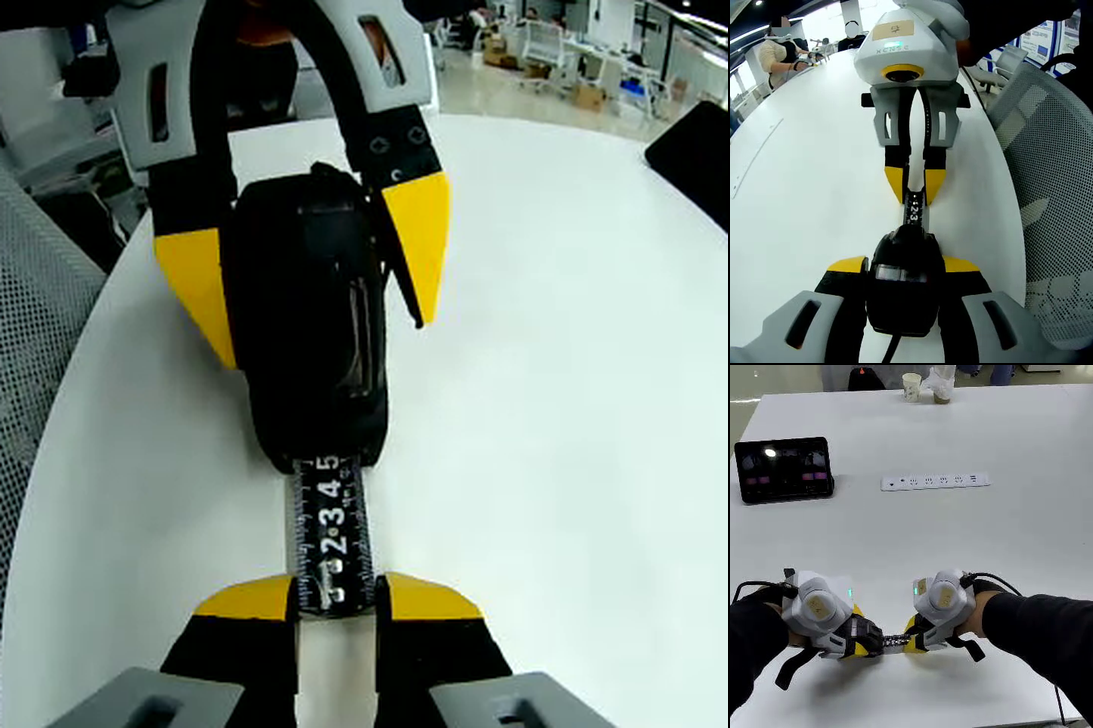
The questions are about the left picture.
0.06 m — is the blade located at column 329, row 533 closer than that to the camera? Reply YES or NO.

NO

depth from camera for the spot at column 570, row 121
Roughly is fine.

around 2.48 m

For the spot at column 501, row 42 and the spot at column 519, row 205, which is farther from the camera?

the spot at column 501, row 42

